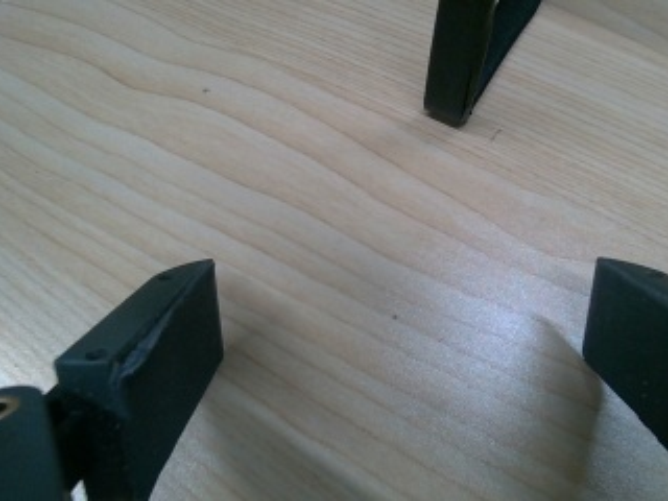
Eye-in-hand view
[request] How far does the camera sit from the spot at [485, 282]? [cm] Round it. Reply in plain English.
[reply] The z-distance from the camera to the spot at [485, 282] is 9 cm.
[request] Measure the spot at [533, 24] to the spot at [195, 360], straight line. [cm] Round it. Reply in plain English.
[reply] The vector from the spot at [533, 24] to the spot at [195, 360] has a length of 13 cm.
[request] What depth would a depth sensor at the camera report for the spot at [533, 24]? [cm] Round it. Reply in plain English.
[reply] Along the camera's viewing axis, the spot at [533, 24] is 13 cm out.
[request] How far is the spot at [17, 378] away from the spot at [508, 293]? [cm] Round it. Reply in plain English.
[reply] As the crow flies, the spot at [17, 378] to the spot at [508, 293] is 9 cm.
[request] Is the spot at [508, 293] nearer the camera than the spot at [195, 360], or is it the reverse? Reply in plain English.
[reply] Between the spot at [508, 293] and the spot at [195, 360], the one more in the foreground is the spot at [195, 360].
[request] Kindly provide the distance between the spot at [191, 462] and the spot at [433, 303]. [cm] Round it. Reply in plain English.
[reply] The distance from the spot at [191, 462] to the spot at [433, 303] is 5 cm.
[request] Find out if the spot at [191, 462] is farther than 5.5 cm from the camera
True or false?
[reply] True
